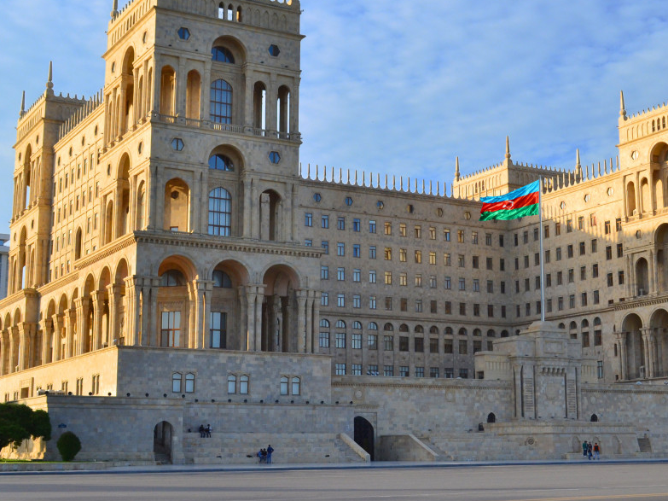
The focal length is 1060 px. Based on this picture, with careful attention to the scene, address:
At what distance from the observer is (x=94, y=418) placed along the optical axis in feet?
198

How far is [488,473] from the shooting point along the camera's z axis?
4857cm

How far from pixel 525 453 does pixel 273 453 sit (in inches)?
724

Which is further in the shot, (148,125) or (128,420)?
(148,125)

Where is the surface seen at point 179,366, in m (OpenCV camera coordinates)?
(-9.60, 7.23, 67.05)

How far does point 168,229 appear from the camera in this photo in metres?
71.7

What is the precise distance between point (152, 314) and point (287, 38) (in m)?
22.5

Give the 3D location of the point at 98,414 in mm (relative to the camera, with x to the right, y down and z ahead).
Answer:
(-13145, 9159, 60489)

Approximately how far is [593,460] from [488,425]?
856 cm

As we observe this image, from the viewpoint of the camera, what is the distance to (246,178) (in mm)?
73919

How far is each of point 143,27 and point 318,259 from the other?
2052cm

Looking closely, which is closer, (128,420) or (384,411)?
(128,420)

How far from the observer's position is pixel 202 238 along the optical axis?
71.1 m

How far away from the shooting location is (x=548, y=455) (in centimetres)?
7104

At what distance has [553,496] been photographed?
99.7 ft

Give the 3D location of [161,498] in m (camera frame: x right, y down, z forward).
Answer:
(-4.87, 7.03, 30.57)

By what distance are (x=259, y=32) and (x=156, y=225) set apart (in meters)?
16.3

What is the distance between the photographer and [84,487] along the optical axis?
37.7 m

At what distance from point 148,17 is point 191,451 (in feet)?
101

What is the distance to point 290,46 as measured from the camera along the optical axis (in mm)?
77552
